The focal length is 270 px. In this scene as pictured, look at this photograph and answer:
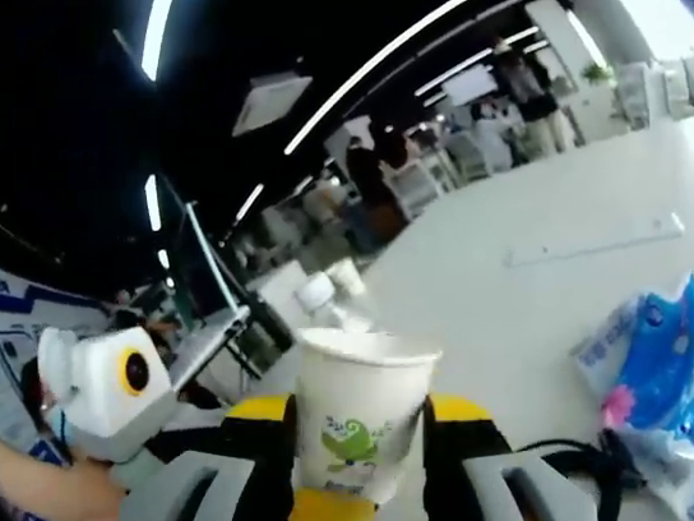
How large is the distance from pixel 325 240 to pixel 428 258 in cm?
409.5

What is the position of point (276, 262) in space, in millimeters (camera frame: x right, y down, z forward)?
(-1296, 26, 4844)

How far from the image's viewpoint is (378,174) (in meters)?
3.236

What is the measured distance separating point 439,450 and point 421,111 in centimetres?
436.2

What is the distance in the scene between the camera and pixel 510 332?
0.838 feet

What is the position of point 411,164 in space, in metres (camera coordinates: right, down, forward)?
(0.620, -0.949, 2.477)

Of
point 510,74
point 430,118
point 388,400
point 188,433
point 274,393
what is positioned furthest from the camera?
point 430,118

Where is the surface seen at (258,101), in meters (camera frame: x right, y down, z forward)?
(-1.042, -1.868, 2.647)

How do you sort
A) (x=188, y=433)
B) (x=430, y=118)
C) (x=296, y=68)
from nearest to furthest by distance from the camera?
(x=188, y=433) → (x=296, y=68) → (x=430, y=118)

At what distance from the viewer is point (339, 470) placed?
0.079 m

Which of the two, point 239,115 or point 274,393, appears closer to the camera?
point 274,393

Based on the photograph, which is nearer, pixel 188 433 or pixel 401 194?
pixel 188 433

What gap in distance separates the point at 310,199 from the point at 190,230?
411.6 cm

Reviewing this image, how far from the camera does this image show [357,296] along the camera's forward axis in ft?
2.125

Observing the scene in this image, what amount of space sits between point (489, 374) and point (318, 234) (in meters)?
4.492

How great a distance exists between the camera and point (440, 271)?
19.45 inches

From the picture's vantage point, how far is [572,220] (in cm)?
33.2

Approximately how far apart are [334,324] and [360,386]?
121mm

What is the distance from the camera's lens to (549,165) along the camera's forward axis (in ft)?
1.960

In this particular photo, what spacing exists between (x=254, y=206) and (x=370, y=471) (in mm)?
5023

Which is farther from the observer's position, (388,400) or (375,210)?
(375,210)

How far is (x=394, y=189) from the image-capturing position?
2.733 meters

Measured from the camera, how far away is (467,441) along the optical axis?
0.214ft
